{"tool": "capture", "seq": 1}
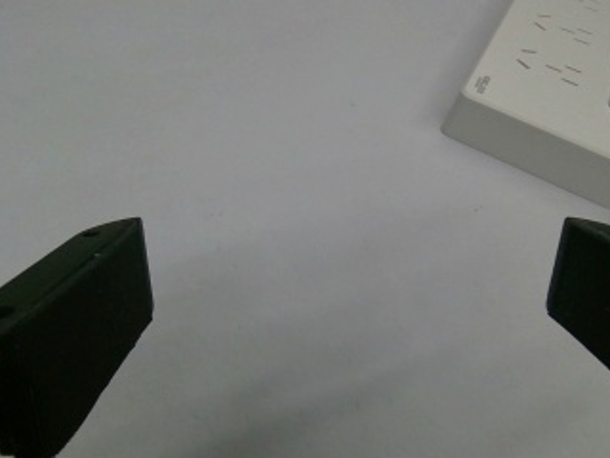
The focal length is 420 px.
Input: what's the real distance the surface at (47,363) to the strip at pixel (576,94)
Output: approximately 22.4 cm
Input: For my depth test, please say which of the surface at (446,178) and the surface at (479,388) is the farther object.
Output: the surface at (446,178)
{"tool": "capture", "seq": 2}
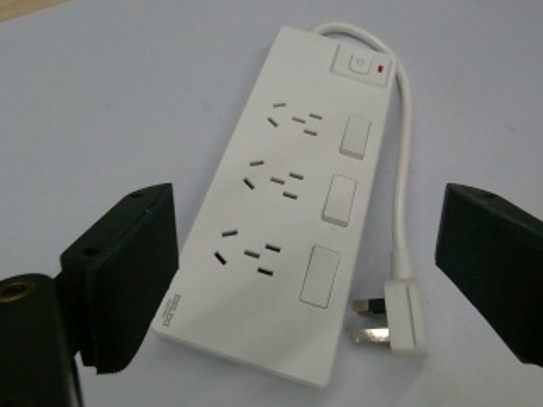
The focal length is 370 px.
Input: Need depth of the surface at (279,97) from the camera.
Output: approximately 22.7 cm
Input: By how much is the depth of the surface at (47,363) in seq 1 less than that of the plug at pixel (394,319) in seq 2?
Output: 10.4 cm
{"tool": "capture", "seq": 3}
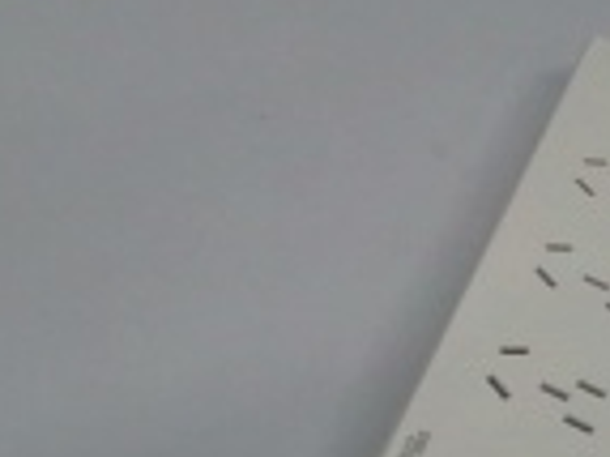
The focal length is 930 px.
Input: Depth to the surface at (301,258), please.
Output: approximately 29.7 cm
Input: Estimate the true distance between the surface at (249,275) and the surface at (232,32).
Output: approximately 11.7 cm
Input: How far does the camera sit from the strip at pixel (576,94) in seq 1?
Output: approximately 18.8 cm
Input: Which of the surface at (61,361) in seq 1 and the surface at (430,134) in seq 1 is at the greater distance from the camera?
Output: the surface at (430,134) in seq 1
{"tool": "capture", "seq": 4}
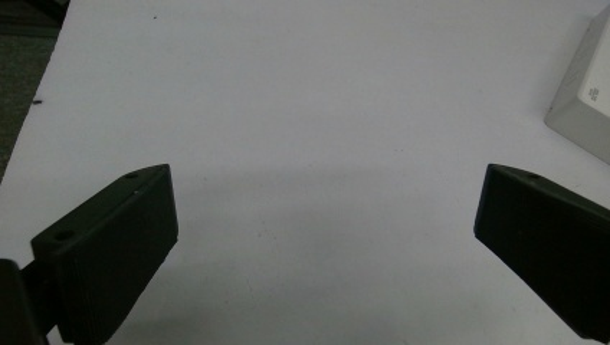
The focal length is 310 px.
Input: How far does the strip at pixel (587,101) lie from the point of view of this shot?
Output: approximately 18.4 cm
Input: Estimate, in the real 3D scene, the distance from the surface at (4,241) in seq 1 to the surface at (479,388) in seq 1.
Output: approximately 17.1 cm
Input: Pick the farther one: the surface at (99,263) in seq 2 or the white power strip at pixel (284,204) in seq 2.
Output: the white power strip at pixel (284,204) in seq 2
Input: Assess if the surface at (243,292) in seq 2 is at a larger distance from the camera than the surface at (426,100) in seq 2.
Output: no
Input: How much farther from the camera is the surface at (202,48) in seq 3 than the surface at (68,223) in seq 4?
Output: 29.6 cm
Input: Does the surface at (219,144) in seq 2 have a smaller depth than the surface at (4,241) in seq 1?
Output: no
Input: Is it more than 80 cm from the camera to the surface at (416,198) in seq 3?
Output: no
